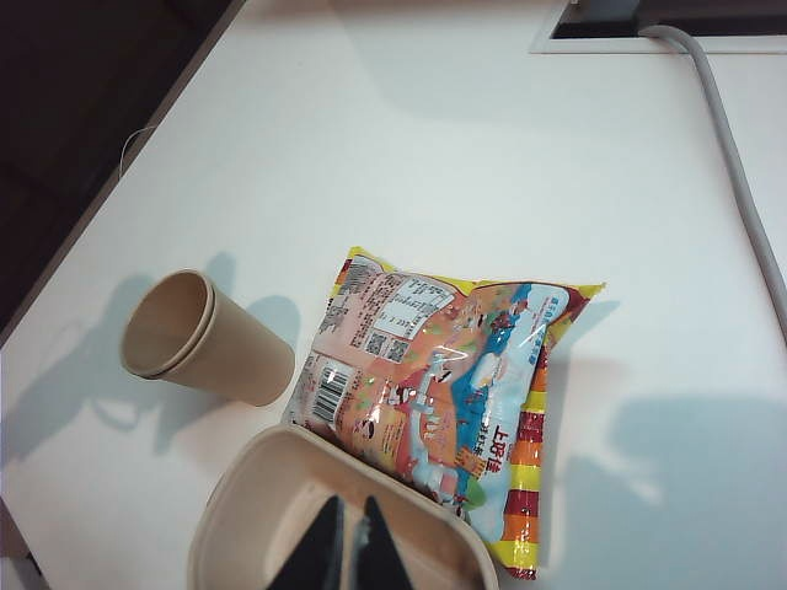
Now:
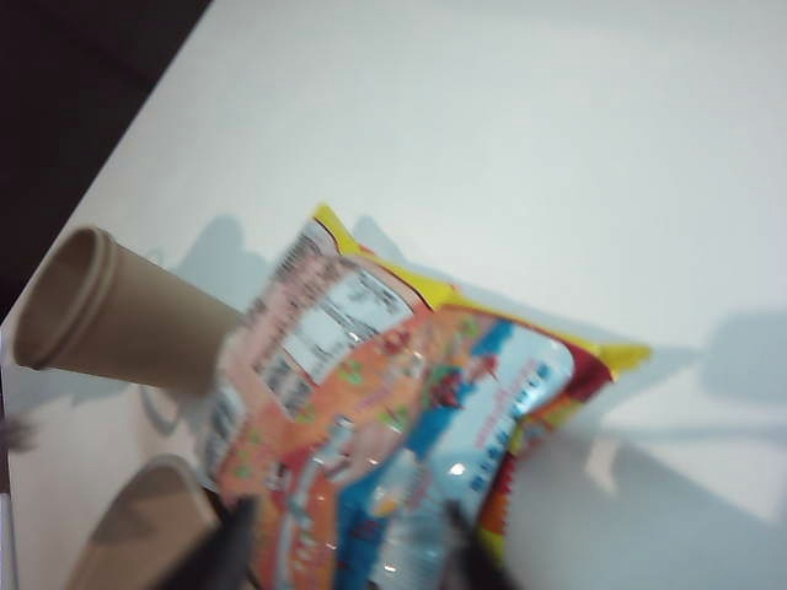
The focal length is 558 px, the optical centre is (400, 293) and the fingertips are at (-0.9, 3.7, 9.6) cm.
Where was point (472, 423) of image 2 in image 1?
[523, 331]
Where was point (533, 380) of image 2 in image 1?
[550, 305]
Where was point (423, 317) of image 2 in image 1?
[460, 299]
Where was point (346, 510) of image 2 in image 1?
[457, 393]
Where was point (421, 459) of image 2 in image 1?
[498, 354]
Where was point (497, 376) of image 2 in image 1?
[529, 308]
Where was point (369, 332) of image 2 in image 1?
[434, 308]
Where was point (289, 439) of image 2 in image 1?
[401, 372]
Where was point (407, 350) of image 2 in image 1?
[462, 315]
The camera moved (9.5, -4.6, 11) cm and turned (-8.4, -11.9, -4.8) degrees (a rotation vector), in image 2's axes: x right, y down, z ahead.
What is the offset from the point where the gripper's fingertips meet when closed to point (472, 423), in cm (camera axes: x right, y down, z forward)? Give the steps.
In image 1: (523, 331)
Lens distortion: small
Without the rotation = (523, 331) rotated by (8.4, 11.9, 4.8) degrees = (652, 265)
Disparity in x = 652 - 472 = 180 px
Pixels from centre = 652 - 400 = 252 px
Depth = (focal length * move right - pixels from centre * move ahead) / disparity = (558 * 9.5 - 252 * 11) / 180 = (5301 - 2772) / 180 = 2529 / 180 = 14.1 cm
Right of the camera = (x - centre x) * depth / focal length = (472 - 400) * 14.1 / 558 = 1.8 cm
Down from the camera = (y - centre y) * depth / focal length = (423 - 293) * 14.1 / 558 = 3.3 cm
Offset = (right, down, depth) - fingertips = (1.8, 3.3, 14.1) - (-0.9, 3.7, 9.6) = (2.7, -0.4, 4.5) cm
Between the fingers? no
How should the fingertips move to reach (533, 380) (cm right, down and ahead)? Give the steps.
In image 1: (550, 305)
Lens distortion: small
Without the rotation = (550, 305) rotated by (8.4, 11.9, 4.8) degrees = (687, 239)
Disparity in x = 687 - 533 = 154 px
Pixels from centre = 687 - 400 = 287 px
Depth = (focal length * move right - pixels from centre * move ahead) / disparity = (558 * 9.5 - 287 * 11) / 154 = (5301 - 3157) / 154 = 2144 / 154 = 13.9 cm
Right of the camera = (x - centre x) * depth / focal length = (533 - 400) * 13.9 / 558 = 3.3 cm
Down from the camera = (y - centre y) * depth / focal length = (380 - 293) * 13.9 / 558 = 2.2 cm
Offset = (right, down, depth) - fingertips = (3.3, 2.2, 13.9) - (-0.9, 3.7, 9.6) = (4.2, -1.5, 4.3) cm
Between the fingers? no
